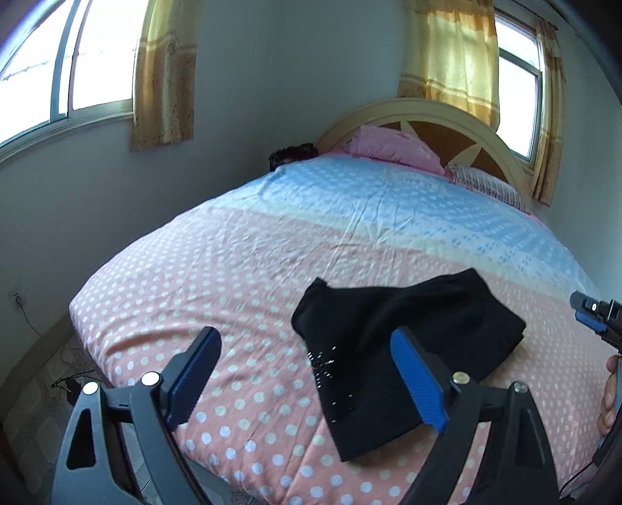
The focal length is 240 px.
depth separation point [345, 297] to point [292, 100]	144.9 cm.
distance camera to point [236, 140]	153.9 cm.
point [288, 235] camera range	42.2 cm.
